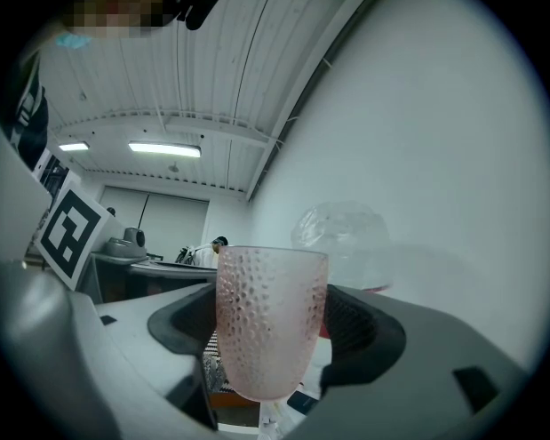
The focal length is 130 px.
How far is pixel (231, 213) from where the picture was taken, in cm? ~325.4 centimeters
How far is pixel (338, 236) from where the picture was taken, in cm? ~30.2 centimeters
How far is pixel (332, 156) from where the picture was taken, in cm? ~71.5 centimeters
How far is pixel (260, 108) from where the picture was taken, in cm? ~139.1 centimeters
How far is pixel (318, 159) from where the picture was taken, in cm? ~85.7 centimeters
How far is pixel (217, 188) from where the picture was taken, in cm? ~326.8 centimeters
